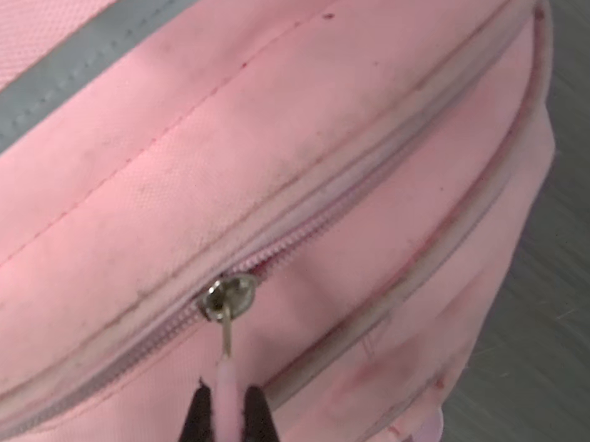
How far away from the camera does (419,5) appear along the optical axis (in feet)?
0.336

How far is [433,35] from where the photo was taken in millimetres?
102

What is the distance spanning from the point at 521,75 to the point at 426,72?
0.042 meters

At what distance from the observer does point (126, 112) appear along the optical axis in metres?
0.082

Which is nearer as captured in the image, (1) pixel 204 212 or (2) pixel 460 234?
(1) pixel 204 212

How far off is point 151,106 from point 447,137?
2.96 inches

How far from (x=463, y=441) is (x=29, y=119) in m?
0.277

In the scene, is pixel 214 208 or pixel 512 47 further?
pixel 512 47

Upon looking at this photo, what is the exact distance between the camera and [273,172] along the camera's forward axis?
8.4 centimetres

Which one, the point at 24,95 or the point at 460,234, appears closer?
the point at 24,95

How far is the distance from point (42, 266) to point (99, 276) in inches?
0.51

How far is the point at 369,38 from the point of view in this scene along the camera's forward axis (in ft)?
0.316

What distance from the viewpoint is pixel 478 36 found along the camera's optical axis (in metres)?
0.106

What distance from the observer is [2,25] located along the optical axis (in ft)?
0.283

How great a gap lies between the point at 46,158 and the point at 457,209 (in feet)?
0.338

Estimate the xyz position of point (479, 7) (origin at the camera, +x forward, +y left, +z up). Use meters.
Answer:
(0.107, -0.045, 0.050)

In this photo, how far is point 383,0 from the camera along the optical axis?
0.100m

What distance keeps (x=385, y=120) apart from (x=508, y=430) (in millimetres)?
250

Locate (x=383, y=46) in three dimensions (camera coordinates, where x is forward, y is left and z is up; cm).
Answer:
(9.7, -2.0, 3.8)

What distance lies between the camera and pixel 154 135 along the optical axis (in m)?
0.084

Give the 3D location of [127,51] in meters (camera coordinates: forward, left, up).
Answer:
(0.081, 0.035, 0.033)
